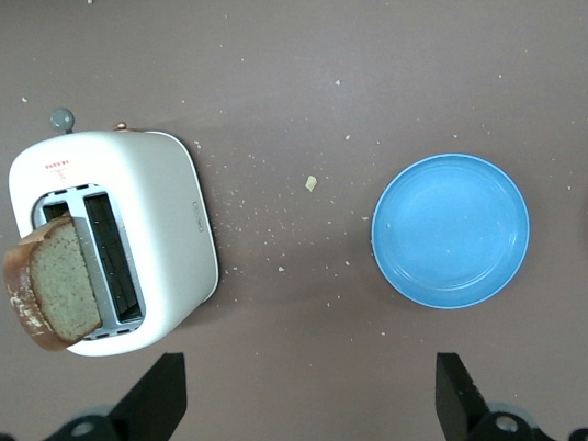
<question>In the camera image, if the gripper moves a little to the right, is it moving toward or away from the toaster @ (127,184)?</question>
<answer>away from</answer>
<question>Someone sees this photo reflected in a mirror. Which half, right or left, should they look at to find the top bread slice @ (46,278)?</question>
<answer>right</answer>
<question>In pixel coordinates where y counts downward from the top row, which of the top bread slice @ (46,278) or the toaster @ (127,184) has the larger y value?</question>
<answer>the top bread slice</answer>
